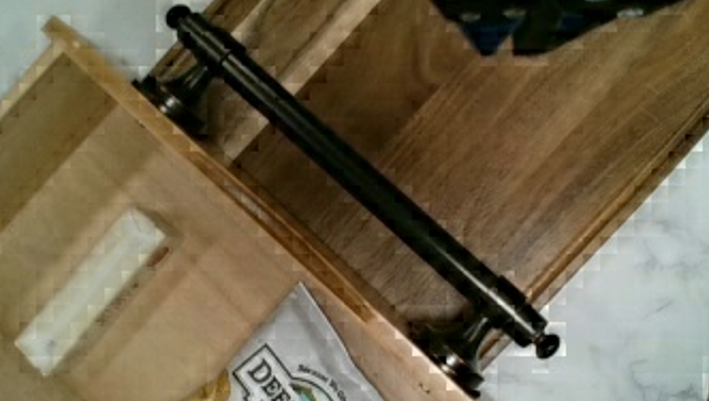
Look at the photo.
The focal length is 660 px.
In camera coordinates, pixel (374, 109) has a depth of 0.446 m.
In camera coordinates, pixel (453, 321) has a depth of 0.423 m.
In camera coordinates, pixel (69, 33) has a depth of 0.384 m.
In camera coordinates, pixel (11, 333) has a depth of 0.459 m.
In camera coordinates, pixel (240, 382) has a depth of 0.403 m.
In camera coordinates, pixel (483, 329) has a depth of 0.359 m.
